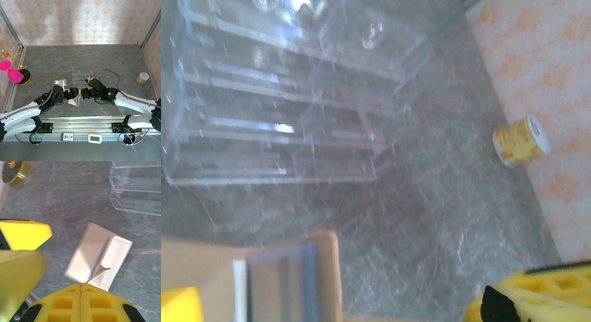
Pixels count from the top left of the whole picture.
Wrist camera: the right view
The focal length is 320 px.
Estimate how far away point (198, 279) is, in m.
0.168
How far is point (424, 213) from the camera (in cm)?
36.5
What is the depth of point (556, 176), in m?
0.628
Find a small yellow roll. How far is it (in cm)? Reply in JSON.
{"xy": [520, 140], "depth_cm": 53.0}
